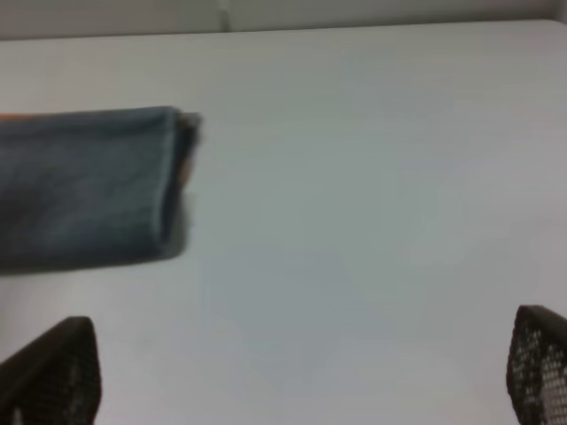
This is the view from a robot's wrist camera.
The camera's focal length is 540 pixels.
(1) Is the gap between the fingertips and the towel at (91, 185) smaller than 180 millimetres?
Solution: no
